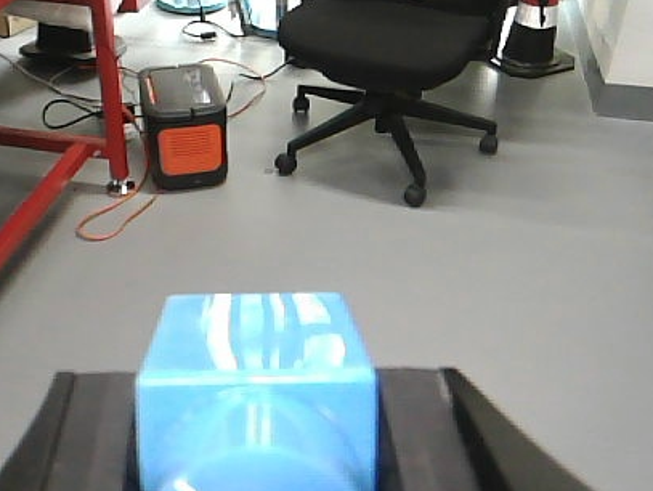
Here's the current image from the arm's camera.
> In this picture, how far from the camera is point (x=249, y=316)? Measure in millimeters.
around 111 mm
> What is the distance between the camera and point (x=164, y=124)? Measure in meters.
around 1.951 m
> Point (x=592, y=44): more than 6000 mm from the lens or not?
no
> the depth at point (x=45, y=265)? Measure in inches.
around 71.7 in
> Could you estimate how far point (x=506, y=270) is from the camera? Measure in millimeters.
around 1867 mm
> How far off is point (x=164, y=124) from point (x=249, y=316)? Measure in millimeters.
around 1908 mm
